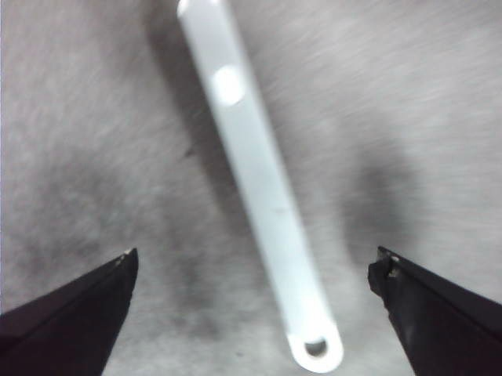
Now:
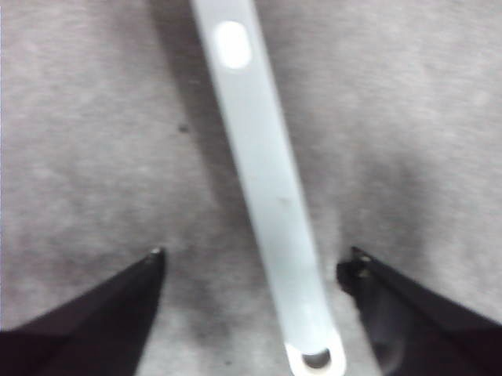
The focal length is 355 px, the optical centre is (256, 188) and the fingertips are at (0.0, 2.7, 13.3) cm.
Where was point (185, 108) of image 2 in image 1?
[190, 136]
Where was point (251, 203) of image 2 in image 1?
[250, 211]
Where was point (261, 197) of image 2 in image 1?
[259, 207]
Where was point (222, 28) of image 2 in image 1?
[219, 72]
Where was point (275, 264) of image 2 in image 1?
[274, 264]
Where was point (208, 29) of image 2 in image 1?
[208, 73]
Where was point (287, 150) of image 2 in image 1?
[279, 169]
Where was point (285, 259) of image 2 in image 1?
[283, 262]
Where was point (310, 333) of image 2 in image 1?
[309, 323]
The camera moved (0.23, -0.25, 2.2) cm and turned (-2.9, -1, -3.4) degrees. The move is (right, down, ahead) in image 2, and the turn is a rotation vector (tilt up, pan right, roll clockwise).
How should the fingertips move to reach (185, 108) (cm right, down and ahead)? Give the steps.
In image 1: (190, 136)
Lens distortion: small
Without the rotation = (190, 136) rotated by (2.9, 1, 3.4) degrees = (200, 114)
Disparity in x = 200 - 185 = 15 px
Pixels from centre = 200 - 256 = -56 px
Depth = (focal length · move right - pixels from centre · move ahead) / disparity = (355 · 0.23 - (-56) · 2.2) / 15 = (81.65 - (-123.2)) / 15 = 204.85 / 15 = 13.7 cm
Right of the camera = (x - centre x) · depth / focal length = (185 - 256) · 13.7 / 355 = -2.7 cm
Down from the camera = (y - centre y) · depth / focal length = (108 - 188) · 13.7 / 355 = -3.1 cm
Offset = (right, down, depth) - fingertips = (-2.7, -3.1, 13.7) - (0.0, 2.7, 13.3) = (-2.7, -5.8, 0.4) cm
Would the fingertips close on that exact spot? no
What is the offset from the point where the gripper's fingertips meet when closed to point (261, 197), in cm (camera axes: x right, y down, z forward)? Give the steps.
In image 1: (259, 207)
Lens distortion: small
Without the rotation = (259, 207) rotated by (2.9, 1, 3.4) degrees = (265, 189)
Disparity in y = 189 - 197 = -8 px, too small to triangulate
Estimated depth ≈ 12.4 cm
Right of the camera = (x - centre x) · depth / focal length = (261 - 256) · 12.4 / 355 = 0.2 cm
Down from the camera = (y - centre y) · depth / focal length = (197 - 188) · 12.4 / 355 = 0.3 cm
Offset = (right, down, depth) - fingertips = (0.2, 0.3, 12.4) - (0.0, 2.7, 13.3) = (0.2, -2.4, -0.9) cm
Would the fingertips close on that exact spot? no
